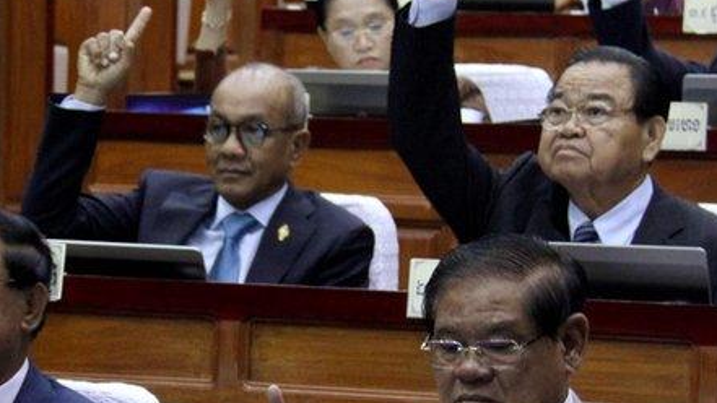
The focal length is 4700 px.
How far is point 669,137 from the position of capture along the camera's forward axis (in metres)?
8.00

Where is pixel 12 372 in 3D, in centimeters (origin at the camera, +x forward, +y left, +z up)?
(543, 40, -20)

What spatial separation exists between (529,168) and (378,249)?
0.53 m

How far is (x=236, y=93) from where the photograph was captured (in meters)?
7.23

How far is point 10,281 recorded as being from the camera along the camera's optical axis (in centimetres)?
544

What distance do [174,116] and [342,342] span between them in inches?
95.2

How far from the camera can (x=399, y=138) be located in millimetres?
6911

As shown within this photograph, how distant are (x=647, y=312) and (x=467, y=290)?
124cm

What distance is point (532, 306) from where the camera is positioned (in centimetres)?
482

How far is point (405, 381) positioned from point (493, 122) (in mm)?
2402

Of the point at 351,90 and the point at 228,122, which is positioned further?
the point at 351,90

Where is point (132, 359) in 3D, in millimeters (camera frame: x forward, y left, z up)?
(6583, 316, -222)

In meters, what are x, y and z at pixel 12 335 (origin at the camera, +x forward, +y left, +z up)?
(5.41, 0.40, -0.15)

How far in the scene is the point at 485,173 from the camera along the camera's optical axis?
706cm

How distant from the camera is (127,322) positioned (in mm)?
6579

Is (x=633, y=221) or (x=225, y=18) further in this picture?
(x=225, y=18)

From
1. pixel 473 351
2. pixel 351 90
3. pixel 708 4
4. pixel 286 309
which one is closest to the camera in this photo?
pixel 473 351

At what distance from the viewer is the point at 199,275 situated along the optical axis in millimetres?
6598

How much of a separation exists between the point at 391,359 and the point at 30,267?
3.13 feet

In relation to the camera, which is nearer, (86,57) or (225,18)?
(86,57)

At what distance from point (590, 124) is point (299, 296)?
20.7 inches

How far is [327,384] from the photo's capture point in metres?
6.40

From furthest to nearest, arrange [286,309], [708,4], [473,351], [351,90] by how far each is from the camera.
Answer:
1. [708,4]
2. [351,90]
3. [286,309]
4. [473,351]
